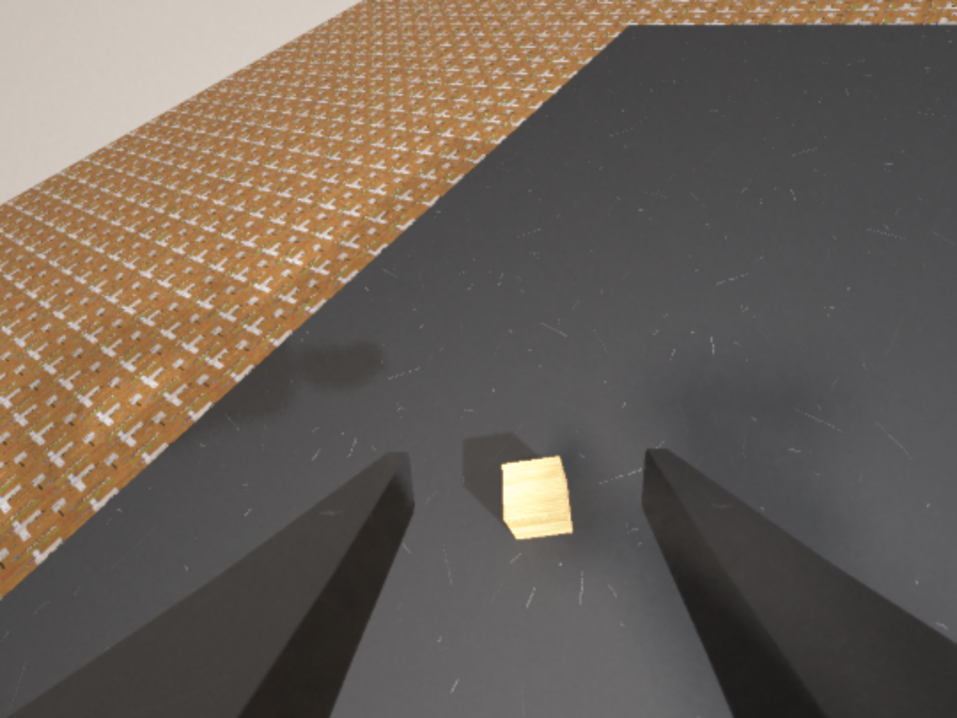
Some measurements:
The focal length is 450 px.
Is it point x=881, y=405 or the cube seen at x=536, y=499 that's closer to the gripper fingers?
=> the cube seen at x=536, y=499
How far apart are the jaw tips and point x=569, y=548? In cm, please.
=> 17.7 centimeters
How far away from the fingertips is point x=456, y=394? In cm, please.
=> 25.6 centimeters
